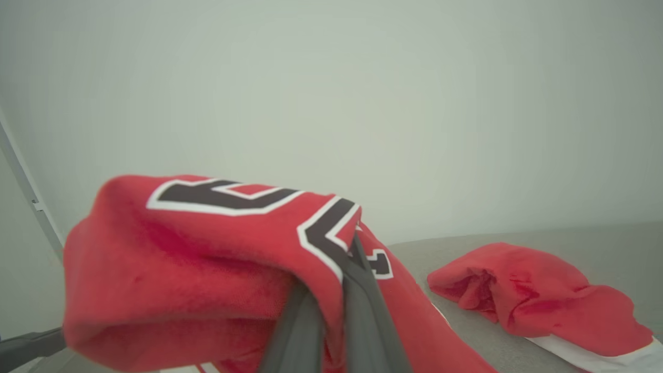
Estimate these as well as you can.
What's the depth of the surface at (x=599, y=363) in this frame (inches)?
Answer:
9.1 in
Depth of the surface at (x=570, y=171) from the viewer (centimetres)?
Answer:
66.4 cm
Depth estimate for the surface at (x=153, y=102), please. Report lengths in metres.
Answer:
0.674 m
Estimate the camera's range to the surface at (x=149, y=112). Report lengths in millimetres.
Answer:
682 mm
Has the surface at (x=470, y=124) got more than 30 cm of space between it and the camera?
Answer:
Yep
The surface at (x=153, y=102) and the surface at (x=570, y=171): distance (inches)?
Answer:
43.3 in
